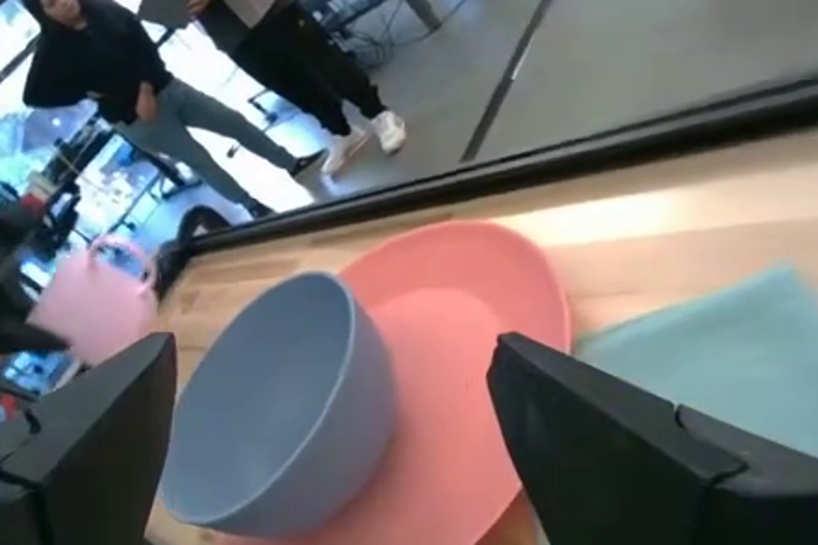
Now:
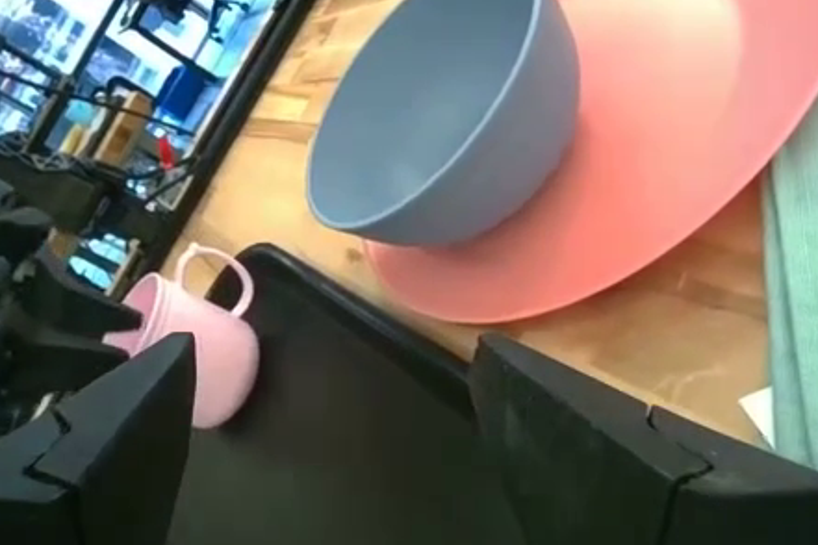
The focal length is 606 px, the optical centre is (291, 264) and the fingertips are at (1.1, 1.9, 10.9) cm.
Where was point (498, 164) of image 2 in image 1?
[337, 452]
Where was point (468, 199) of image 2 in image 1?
[312, 487]
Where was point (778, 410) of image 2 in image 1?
out of view
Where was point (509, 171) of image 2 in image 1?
[346, 457]
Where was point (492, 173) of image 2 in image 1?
[333, 460]
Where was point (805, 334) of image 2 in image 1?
out of view
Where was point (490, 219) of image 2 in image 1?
[334, 505]
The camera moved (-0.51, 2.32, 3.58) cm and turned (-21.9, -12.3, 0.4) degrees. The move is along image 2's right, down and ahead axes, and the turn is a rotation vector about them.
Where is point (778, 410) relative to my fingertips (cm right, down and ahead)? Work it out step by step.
Match in image 1: out of view, so can't triangulate
Estimated depth ≈ 16.9 cm
Right of the camera ≈ 13.8 cm
Down from the camera ≈ 4.1 cm
From the fingertips = (right, down, depth) - fingertips = (13.8, 4.1, 16.9) - (1.1, 1.9, 10.9) = (12.7, 2.2, 6.0) cm
Would closing now pinch that exact spot? no
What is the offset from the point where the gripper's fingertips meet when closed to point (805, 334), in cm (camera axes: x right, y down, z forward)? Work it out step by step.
Match in image 1: out of view, so can't triangulate
Estimated depth ≈ 17.3 cm
Right of the camera ≈ 14.9 cm
Down from the camera ≈ 2.0 cm
From the fingertips = (right, down, depth) - fingertips = (14.9, 2.0, 17.3) - (1.1, 1.9, 10.9) = (13.8, 0.1, 6.4) cm
Would closing now pinch that exact spot? no
